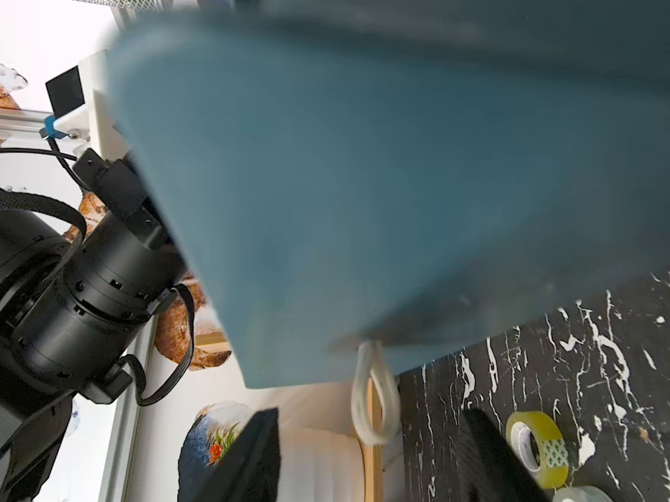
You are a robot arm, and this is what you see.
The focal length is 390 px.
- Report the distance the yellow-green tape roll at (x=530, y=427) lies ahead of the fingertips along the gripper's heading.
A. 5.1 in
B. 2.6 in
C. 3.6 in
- A.
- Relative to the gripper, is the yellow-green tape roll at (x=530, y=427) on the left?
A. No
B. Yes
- A.
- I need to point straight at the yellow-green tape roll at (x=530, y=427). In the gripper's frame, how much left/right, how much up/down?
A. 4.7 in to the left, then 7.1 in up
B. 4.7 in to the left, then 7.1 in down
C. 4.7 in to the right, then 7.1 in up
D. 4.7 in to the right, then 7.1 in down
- D.
